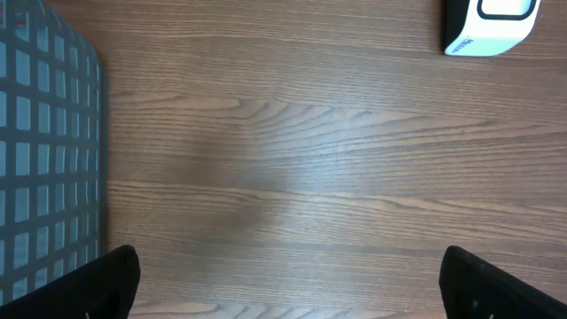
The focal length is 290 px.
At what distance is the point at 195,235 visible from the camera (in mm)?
396

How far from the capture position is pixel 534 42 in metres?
0.420

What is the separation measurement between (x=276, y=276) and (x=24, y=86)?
0.342 metres

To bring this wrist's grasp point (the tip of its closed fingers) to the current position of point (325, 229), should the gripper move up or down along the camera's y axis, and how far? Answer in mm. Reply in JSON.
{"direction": "down", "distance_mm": 63}

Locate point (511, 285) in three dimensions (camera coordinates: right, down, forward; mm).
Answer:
(52, 28, 65)

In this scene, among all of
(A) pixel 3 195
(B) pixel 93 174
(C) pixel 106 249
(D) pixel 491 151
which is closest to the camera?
(A) pixel 3 195

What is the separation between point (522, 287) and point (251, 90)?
0.374 metres

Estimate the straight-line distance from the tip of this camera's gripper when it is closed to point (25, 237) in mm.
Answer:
249

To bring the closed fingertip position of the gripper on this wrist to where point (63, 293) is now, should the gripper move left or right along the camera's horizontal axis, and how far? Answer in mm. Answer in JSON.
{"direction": "left", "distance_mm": 50}

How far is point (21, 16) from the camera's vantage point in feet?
0.750

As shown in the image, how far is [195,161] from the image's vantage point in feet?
1.303

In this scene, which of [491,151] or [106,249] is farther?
[491,151]

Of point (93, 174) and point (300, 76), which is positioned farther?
point (300, 76)

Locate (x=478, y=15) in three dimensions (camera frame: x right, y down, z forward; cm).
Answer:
(23.7, -17.8, 34.9)

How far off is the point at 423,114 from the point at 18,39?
1.478 feet

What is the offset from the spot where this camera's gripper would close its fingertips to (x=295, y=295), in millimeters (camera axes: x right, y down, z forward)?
(15, 154, 306)

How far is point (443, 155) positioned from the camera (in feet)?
1.352

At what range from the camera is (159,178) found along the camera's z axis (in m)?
0.395

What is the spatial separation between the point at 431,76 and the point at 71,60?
448 millimetres

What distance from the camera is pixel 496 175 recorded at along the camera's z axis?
16.35 inches

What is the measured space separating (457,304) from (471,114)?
16.29 inches

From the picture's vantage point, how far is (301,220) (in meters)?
0.402

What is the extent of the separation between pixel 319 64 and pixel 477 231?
332 mm

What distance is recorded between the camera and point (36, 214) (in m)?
0.241

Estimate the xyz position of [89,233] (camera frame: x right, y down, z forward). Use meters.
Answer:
(-0.227, 0.084, 0.330)

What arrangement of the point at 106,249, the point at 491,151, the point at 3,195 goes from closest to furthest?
the point at 3,195, the point at 106,249, the point at 491,151

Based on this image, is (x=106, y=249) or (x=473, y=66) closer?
(x=106, y=249)
